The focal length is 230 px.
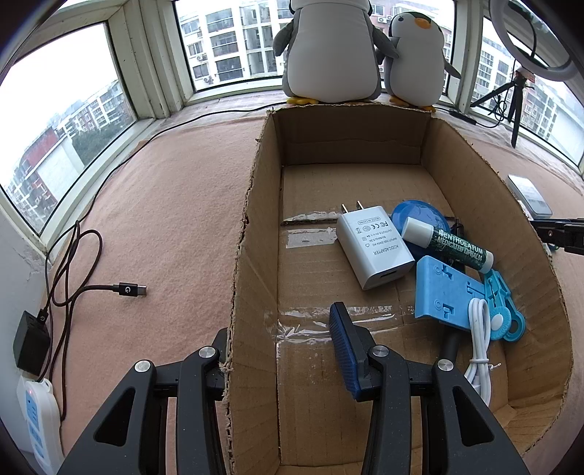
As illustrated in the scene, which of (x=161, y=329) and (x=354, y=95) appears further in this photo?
(x=354, y=95)

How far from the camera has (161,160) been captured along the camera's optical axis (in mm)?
272

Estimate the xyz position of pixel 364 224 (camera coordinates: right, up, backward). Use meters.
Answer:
(0.045, 0.015, -0.135)

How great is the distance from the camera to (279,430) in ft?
0.299

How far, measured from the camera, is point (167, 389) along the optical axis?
0.199 ft

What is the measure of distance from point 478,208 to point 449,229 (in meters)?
0.036

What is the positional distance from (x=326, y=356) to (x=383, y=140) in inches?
7.71

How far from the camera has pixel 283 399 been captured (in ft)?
0.328

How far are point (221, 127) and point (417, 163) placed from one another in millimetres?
287

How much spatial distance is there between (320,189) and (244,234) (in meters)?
0.115

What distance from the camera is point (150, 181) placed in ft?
0.792

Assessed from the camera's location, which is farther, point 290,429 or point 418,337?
point 418,337

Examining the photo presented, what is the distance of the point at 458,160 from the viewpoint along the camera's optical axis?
0.147 metres

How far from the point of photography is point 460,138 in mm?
136

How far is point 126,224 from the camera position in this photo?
199mm

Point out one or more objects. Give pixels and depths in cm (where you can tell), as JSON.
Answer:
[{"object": "white charger", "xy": [373, 249], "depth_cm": 12.5}, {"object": "white power strip", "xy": [38, 420]}, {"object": "lip balm tube", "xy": [447, 244], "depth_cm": 11.6}, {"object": "white cable", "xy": [479, 346]}, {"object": "dark USB cable", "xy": [123, 290]}, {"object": "blue disc", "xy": [419, 216]}]

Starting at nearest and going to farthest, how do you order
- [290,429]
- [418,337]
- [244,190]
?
[290,429]
[418,337]
[244,190]

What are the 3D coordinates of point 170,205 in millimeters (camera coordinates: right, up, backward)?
(-126, 45, -205)
